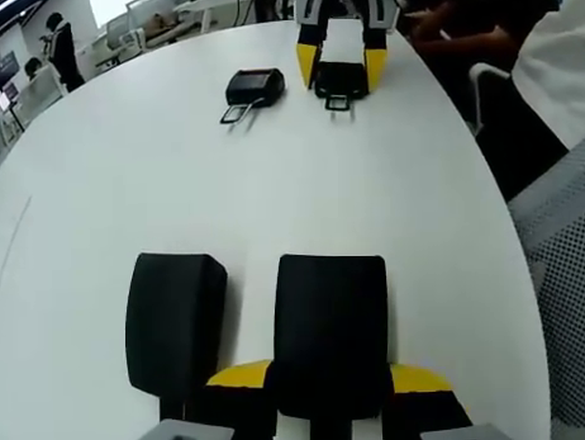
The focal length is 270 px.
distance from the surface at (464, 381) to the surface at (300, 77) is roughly 0.313 meters
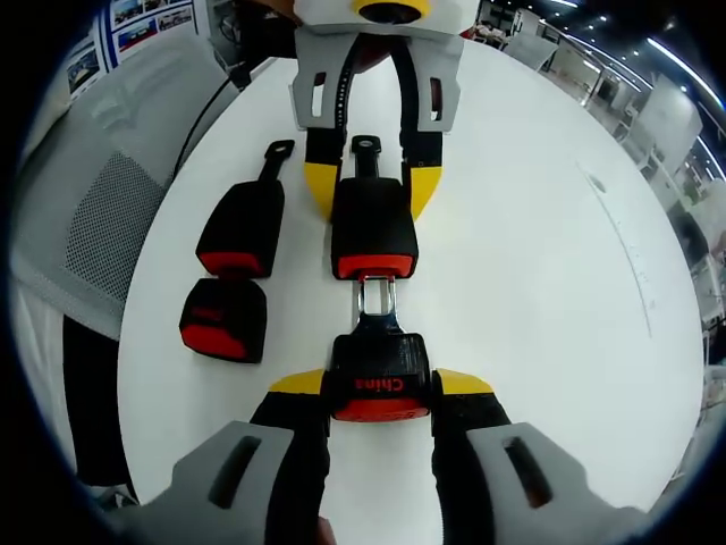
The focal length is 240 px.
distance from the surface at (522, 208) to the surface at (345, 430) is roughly 0.243 meters
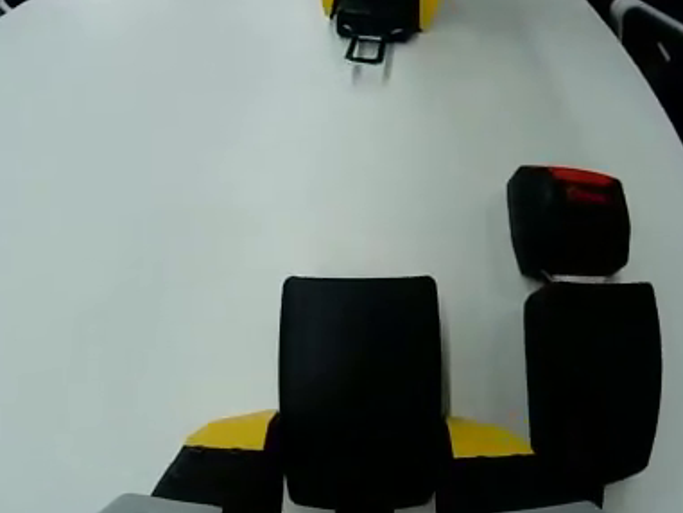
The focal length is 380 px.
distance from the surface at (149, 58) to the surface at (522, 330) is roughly 0.280 meters
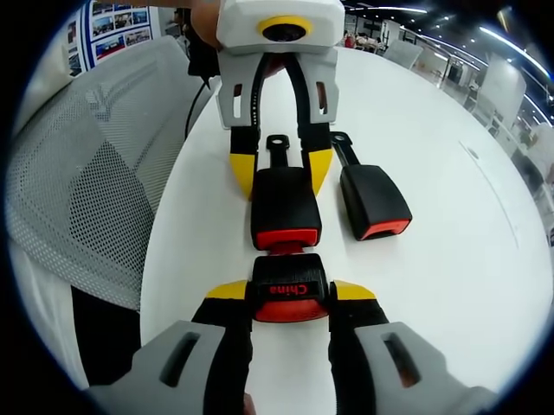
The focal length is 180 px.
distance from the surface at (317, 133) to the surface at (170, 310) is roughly 0.189 meters
